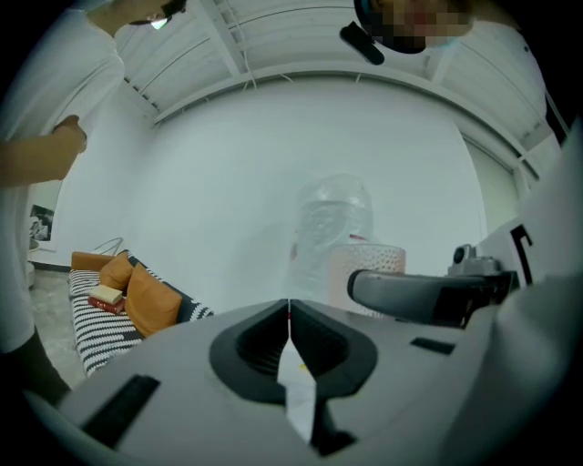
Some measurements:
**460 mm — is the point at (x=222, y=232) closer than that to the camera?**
no

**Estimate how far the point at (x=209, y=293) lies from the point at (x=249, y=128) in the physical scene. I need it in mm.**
1223

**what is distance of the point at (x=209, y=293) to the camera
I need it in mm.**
692

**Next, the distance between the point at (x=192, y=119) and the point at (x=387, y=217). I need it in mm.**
2243

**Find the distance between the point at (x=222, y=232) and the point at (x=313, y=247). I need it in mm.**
608

